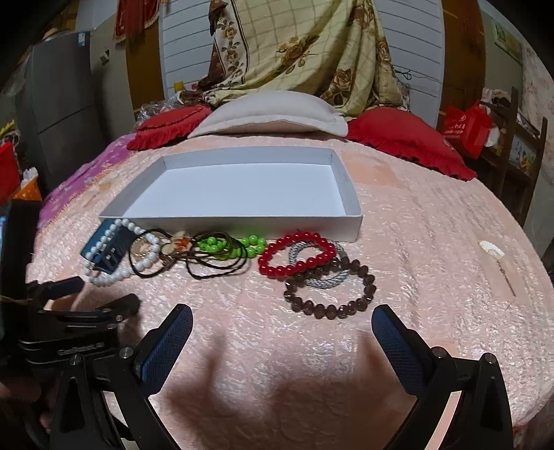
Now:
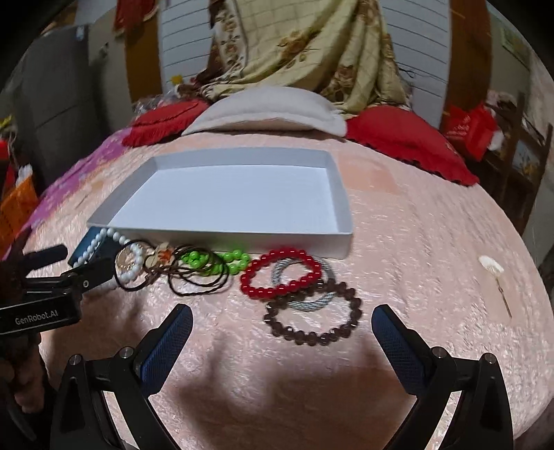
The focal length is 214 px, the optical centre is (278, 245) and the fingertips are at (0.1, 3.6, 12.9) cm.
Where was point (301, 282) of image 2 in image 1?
[318, 259]
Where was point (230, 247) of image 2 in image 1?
[246, 233]
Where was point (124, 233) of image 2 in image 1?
[139, 223]
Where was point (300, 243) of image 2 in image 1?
[312, 228]
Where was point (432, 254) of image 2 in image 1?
[435, 239]
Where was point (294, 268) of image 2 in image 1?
[308, 251]
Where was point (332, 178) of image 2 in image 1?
[338, 172]
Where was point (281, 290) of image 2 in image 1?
[299, 266]
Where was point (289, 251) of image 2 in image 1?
[304, 234]
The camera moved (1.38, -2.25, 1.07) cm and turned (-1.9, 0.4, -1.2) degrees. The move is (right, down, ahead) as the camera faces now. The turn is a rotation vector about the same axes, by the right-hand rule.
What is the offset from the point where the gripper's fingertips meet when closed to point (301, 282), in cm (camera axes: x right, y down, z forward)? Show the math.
In image 1: (318, 259)
Lens distortion: small
Corrected for the turn = (318, 259) rotated by (1.9, -0.4, 1.2) degrees = (316, 253)
Parallax in y = 253 - 282 = -29 px
Pixels from centre = 253 - 245 = 8 px
Depth = (focal length · move down - pixels from centre · move ahead) / parallax = (214 · (-2.25) - 8 · 1.07) / (-29) = (-481.5 - 8.56) / (-29) = -490.06 / (-29) = 16.9 cm
Right of the camera = (x - centre x) · depth / focal length = (301 - 278) · 16.9 / 214 = 1.8 cm
Down from the camera = (y - centre y) · depth / focal length = (282 - 245) · 16.9 / 214 = 2.9 cm
From the fingertips = (right, down, depth) - fingertips = (1.8, 2.9, 16.9) - (0.1, 3.6, 12.9) = (1.7, -0.7, 4.0) cm
Between the fingers? no
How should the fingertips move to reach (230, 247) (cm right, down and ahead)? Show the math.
In image 1: (246, 233)
Lens distortion: small
Corrected for the turn = (246, 233) rotated by (1.9, -0.4, 1.2) degrees = (245, 225)
Parallax in y = 225 - 247 = -22 px
Pixels from centre = 225 - 245 = -20 px
Depth = (focal length · move down - pixels from centre · move ahead) / parallax = (214 · (-2.25) - (-20) · 1.07) / (-22) = (-481.5 - (-21.4)) / (-22) = -460.1 / (-22) = 20.9 cm
Right of the camera = (x - centre x) · depth / focal length = (230 - 278) · 20.9 / 214 = -4.7 cm
Down from the camera = (y - centre y) · depth / focal length = (247 - 245) · 20.9 / 214 = 0.2 cm
From the fingertips = (right, down, depth) - fingertips = (-4.7, 0.2, 20.9) - (0.1, 3.6, 12.9) = (-4.8, -3.4, 8.0) cm
Between the fingers? no
